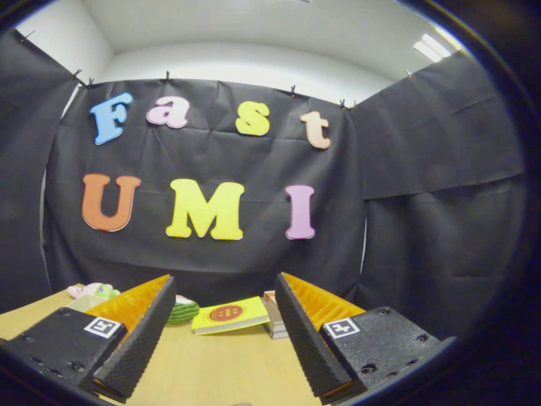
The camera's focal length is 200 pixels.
Q: Between the spot at pixel 198,151 and the spot at pixel 278,84, which is at greater depth?
A: The spot at pixel 278,84
Q: How far does the camera sit from the spot at pixel 240,272?
A: 780 millimeters
Q: Tell me which of the spot at pixel 240,161 and the spot at pixel 139,229 is more distant from the lens.
A: The spot at pixel 240,161
Q: How far away from the viewer does the spot at pixel 136,280 sit?
A: 644 millimeters
